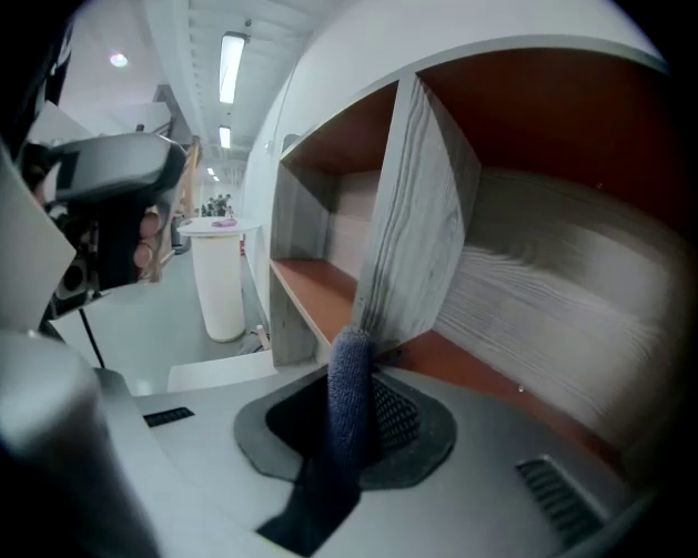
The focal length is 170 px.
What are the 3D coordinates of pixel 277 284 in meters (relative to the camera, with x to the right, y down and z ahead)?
(-0.164, 0.013, 0.370)

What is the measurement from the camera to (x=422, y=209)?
97 mm

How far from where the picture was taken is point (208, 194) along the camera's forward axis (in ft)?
10.53

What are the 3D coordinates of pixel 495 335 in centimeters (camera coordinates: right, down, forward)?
(15.6, 6.0, 14.0)

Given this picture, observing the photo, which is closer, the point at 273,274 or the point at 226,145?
the point at 273,274

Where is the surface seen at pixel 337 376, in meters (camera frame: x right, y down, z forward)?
(-0.006, 0.054, 0.085)

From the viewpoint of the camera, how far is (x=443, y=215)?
4.52 inches

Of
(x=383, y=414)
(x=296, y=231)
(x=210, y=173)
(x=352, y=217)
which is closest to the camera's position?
(x=383, y=414)

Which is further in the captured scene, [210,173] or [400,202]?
[210,173]

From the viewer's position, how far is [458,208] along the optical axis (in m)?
0.13

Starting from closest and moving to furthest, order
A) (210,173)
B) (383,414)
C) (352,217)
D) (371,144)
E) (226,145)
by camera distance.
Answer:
1. (383,414)
2. (371,144)
3. (352,217)
4. (226,145)
5. (210,173)

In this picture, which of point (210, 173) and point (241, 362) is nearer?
point (241, 362)

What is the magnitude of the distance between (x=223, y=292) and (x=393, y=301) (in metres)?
1.09

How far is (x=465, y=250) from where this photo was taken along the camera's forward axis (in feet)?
0.55

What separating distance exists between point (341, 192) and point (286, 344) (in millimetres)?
419

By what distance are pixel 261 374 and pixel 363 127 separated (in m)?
0.58

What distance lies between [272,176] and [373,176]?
0.96 metres

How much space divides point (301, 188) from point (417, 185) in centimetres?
30.3

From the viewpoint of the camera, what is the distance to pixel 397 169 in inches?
2.95

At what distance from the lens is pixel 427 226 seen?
108 mm

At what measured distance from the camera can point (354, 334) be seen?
0.319ft

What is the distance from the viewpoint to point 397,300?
12.0 centimetres

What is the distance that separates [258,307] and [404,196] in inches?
64.64
